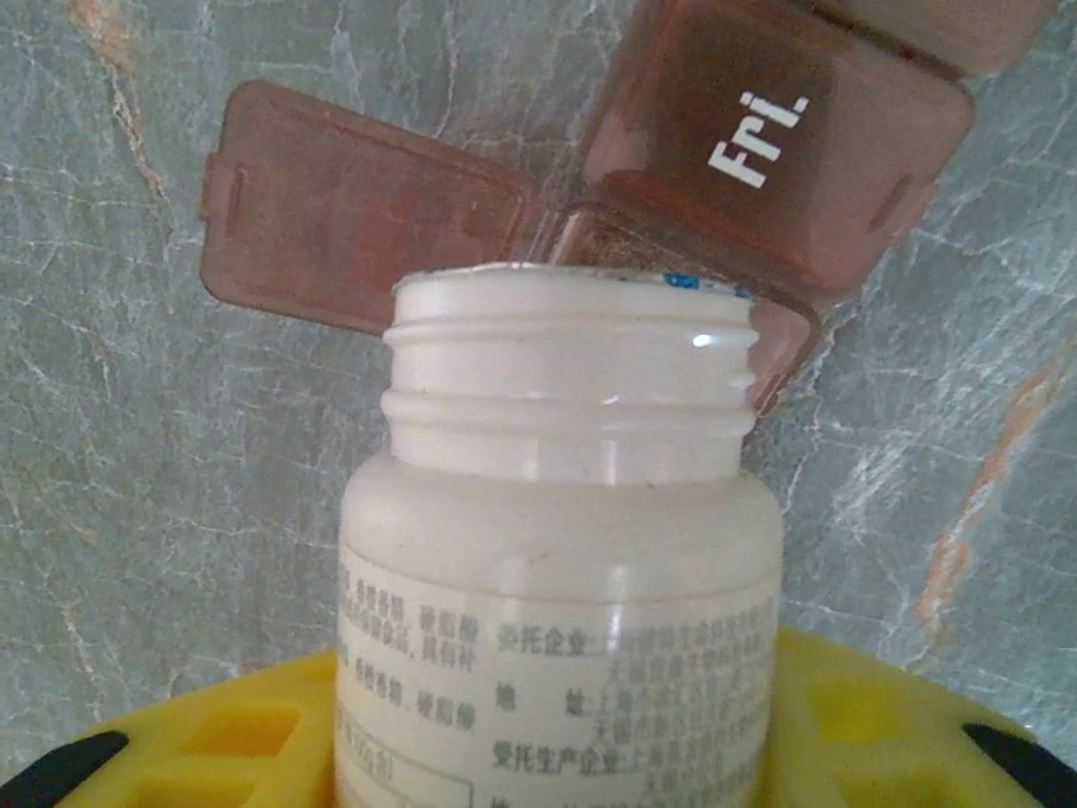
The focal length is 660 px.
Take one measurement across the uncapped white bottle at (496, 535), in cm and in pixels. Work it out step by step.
Actual size ≈ 4.2 cm
Edges: (340, 533), (781, 541)
Size in the image = sqrt((781 - 340)^2 + (541 - 533)^2) = 441 px
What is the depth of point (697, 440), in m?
0.059
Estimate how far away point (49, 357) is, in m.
0.149
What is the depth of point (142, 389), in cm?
14.6
